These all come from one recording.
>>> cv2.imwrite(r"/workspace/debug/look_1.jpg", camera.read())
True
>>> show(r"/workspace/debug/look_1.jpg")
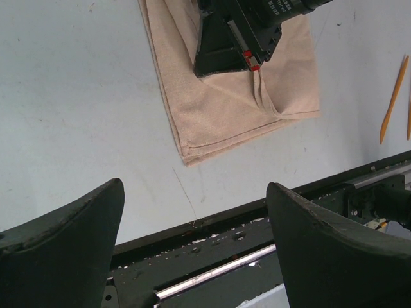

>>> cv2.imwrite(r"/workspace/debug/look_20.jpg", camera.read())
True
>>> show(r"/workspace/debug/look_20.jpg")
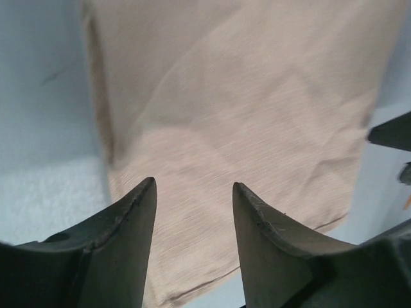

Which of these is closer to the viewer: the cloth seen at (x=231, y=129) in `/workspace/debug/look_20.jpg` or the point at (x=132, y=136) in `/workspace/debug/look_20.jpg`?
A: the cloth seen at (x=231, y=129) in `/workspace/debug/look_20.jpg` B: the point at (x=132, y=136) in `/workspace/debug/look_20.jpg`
B
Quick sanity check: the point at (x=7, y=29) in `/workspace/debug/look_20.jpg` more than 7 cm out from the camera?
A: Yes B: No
A
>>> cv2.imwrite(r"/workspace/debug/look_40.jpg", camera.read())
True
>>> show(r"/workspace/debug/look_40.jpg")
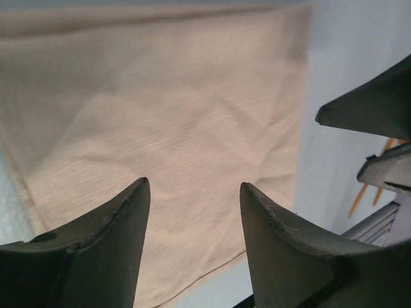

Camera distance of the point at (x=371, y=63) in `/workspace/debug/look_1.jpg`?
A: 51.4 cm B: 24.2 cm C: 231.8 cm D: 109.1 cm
A
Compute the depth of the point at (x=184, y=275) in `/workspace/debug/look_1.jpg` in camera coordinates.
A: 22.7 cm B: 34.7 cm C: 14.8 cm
B
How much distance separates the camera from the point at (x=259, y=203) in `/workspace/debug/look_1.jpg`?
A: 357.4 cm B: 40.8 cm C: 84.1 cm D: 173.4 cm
B
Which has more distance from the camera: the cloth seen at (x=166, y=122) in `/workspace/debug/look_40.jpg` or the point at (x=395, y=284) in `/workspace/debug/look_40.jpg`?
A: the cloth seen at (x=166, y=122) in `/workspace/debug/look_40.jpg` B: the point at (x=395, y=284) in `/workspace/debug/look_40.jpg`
A
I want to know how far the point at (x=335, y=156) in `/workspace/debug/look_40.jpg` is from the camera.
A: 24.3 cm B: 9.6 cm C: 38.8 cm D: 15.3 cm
C
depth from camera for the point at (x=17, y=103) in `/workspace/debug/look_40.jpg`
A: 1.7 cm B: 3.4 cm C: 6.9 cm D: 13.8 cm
D
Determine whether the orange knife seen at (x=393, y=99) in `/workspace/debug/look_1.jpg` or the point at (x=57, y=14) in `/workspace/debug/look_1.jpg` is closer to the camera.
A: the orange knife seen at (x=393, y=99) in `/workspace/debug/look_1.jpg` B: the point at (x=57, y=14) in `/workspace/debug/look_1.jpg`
B
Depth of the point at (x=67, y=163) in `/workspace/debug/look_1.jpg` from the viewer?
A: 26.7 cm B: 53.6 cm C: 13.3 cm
A
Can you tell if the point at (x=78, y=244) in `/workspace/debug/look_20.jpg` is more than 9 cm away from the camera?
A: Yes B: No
B
